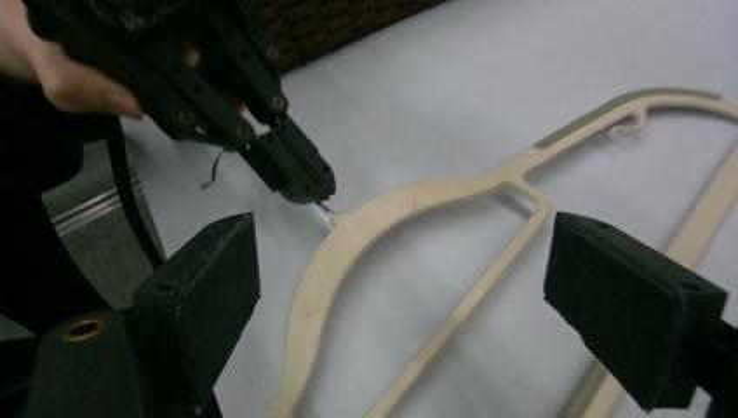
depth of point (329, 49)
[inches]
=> Approximately 11.9 in.
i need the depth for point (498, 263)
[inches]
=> Estimated at 6.9 in.
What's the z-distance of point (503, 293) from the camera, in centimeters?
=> Point (503, 293) sits about 16.9 cm away.
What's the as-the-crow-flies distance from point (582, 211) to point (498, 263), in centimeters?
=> Close to 5.4 cm.
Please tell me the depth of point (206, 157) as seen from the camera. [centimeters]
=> Point (206, 157) sits about 25.1 cm away.
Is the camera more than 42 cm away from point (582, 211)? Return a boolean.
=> false
